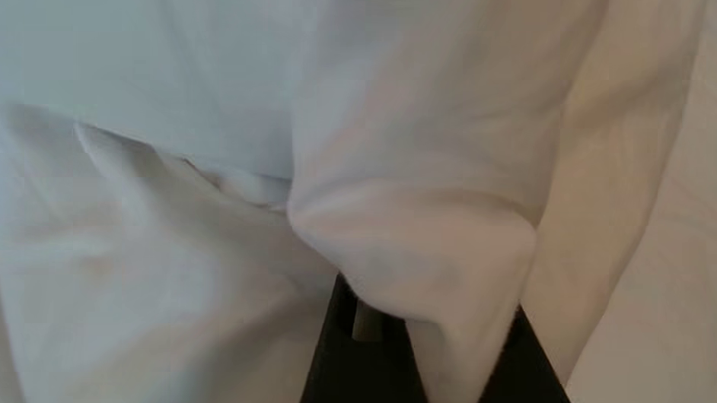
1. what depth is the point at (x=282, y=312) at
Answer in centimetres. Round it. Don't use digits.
Fifteen centimetres.
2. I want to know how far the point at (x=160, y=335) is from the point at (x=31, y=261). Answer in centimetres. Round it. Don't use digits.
Five centimetres.
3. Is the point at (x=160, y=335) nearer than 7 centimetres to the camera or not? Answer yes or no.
No.
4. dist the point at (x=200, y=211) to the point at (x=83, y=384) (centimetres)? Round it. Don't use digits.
Six centimetres.
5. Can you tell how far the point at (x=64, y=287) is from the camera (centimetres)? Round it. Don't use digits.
Fifteen centimetres.
